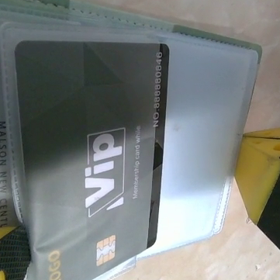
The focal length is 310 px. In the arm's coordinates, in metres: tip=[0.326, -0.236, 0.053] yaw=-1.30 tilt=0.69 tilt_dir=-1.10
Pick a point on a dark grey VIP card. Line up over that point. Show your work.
Dark grey VIP card: at (92, 177)
Where the gripper would land: (115, 209)
Offset right in the image: about -0.008 m
Offset up in the image: about 0.016 m
Image right, in the arm's axes = (cos(yaw), sin(yaw)) = (cos(-1.30), sin(-1.30)) = (0.267, -0.964)
Image up, in the arm's axes = (-sin(yaw), cos(yaw)) = (0.964, 0.267)
Move = offset right * image right + offset up * image up = -0.008 * (0.267, -0.964) + 0.016 * (0.964, 0.267) = (0.013, 0.012) m
Target = tip + move = (0.326, -0.236) + (0.013, 0.012) = (0.339, -0.224) m
Distance to move = sqrt(0.013^2 + 0.012^2) = 0.018 m
Already lined up (within 0.02 m)? 0.018 < 0.02, so yes
